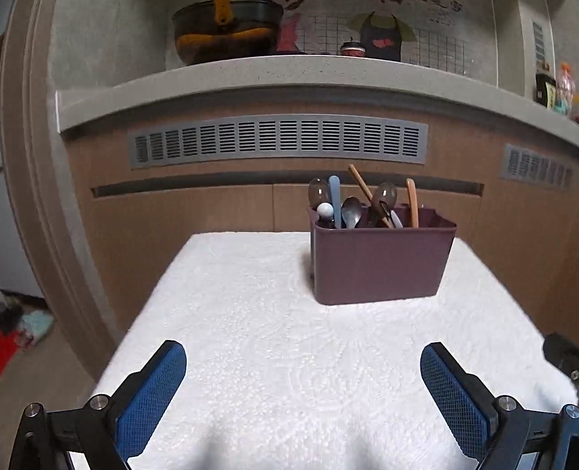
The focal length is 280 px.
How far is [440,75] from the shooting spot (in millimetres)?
376

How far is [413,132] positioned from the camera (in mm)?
449

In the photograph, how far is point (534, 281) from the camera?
21.79 inches

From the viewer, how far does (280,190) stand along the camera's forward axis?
516mm

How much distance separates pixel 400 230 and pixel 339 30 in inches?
36.08

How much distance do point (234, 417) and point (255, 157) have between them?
0.418 metres

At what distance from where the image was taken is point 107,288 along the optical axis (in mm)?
646

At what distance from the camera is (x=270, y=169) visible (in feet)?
1.636

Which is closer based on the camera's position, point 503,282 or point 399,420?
point 399,420

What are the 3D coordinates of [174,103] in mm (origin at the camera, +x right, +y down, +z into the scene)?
(-218, -253, 453)

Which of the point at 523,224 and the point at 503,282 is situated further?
the point at 503,282

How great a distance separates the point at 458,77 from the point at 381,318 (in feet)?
1.431

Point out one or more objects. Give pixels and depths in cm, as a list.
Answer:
- orange handle (412, 201): 34.9 cm
- white towel-covered table (292, 361): 25.5 cm
- light blue handle (335, 199): 35.4 cm
- maroon plastic utensil holder (380, 262): 31.2 cm

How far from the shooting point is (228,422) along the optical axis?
192 millimetres

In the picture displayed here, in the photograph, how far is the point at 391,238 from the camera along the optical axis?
29.8 cm

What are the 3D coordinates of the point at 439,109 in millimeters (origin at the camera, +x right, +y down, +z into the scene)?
(273, -240, 425)

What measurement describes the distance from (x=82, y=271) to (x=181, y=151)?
403 millimetres

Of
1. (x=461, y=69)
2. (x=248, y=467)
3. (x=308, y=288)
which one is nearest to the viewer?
(x=248, y=467)
